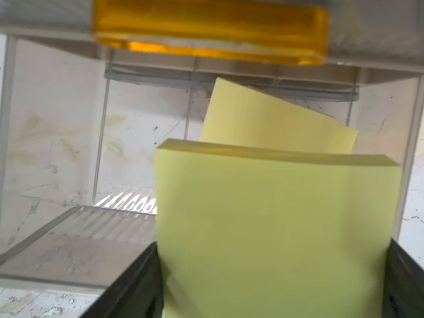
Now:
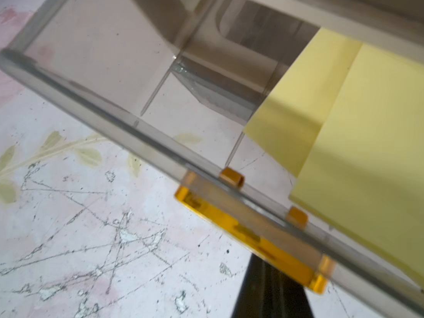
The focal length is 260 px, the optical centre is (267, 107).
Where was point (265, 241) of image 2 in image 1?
moved
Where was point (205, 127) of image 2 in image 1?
[126, 105]
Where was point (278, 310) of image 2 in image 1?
on the gripper
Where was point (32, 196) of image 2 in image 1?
out of view
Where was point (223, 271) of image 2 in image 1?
hidden
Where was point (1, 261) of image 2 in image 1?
out of view
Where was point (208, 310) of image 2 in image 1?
hidden
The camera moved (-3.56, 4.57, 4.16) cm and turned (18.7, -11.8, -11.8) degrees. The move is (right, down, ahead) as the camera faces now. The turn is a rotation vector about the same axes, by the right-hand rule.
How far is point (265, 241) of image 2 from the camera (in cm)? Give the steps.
In image 1: it moved, so can't triangulate
Depth ≈ 7.1 cm
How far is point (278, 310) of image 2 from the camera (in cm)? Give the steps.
In image 1: it moves with the camera, so can't triangulate
Depth ≈ 6.5 cm
